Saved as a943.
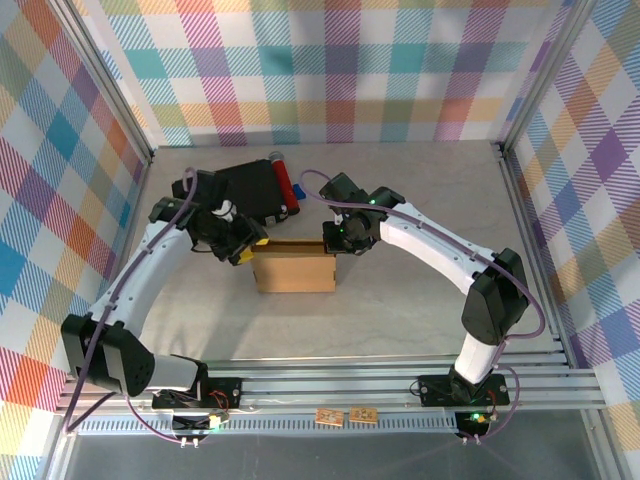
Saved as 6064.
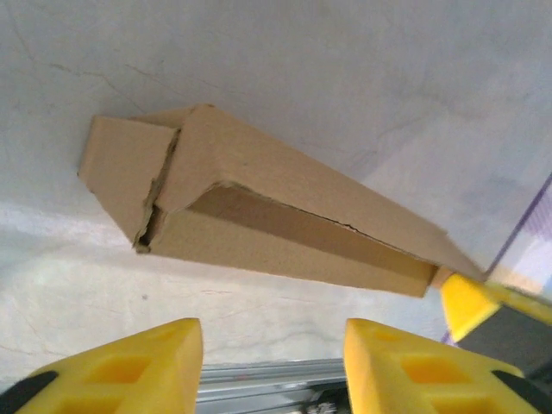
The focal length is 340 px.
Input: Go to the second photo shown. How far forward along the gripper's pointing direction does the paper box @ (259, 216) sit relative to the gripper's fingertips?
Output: 43 mm
